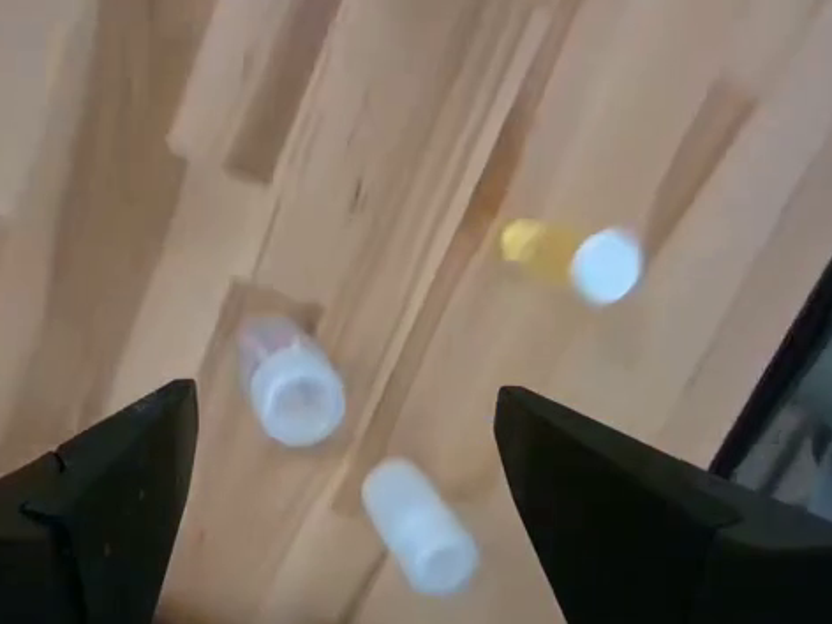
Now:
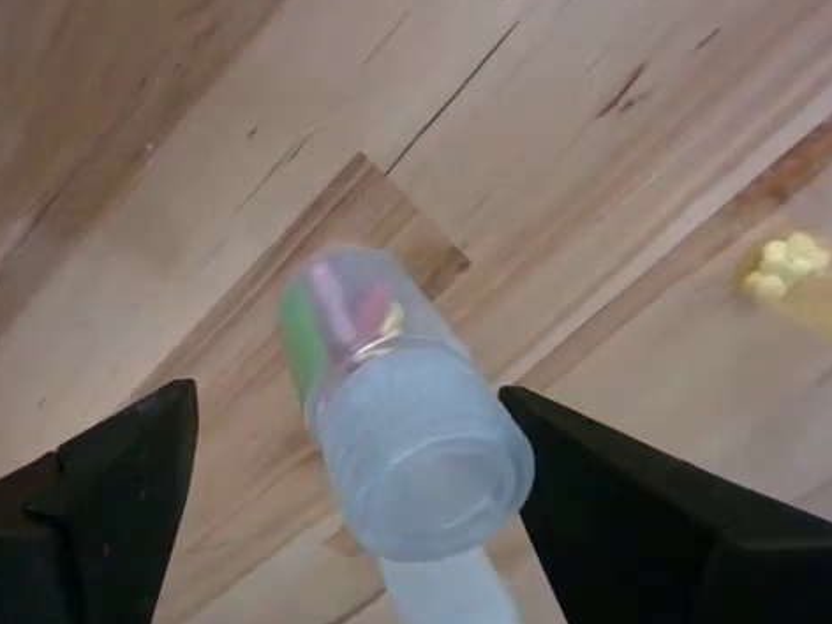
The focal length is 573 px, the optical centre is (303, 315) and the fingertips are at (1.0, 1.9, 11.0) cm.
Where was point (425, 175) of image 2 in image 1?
[274, 274]
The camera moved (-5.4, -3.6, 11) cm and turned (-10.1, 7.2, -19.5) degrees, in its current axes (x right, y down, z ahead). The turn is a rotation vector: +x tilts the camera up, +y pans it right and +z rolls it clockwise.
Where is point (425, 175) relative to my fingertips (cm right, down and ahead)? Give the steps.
Match in image 1: (274, 274)
Lens distortion: small
Without the rotation = (274, 274) rotated by (10.1, -7.2, 19.5) degrees = (234, 150)
Parallax in x = 234 − 425 = -191 px
Pixels from centre = 234 − 303 = -69 px
Depth = (focal length × move right − pixels from centre × move ahead) ÷ parallax = (573 × (-5.4) − (-69) × 11) ÷ (-191) = (-3094.2 − (-759)) ÷ (-191) = -2335.2 ÷ (-191) = 12.2 cm
Right of the camera = (x − centre x) × depth ÷ focal length = (425 − 303) × 12.2 ÷ 573 = 2.6 cm
Down from the camera = (y − centre y) × depth ÷ focal length = (175 − 315) × 12.2 ÷ 573 = -3.0 cm
Offset = (right, down, depth) − fingertips = (2.6, -3.0, 12.2) − (1.0, 1.9, 11.0) = (1.6, -4.9, 1.2) cm
If I closed now, would that point be between the fingertips? no
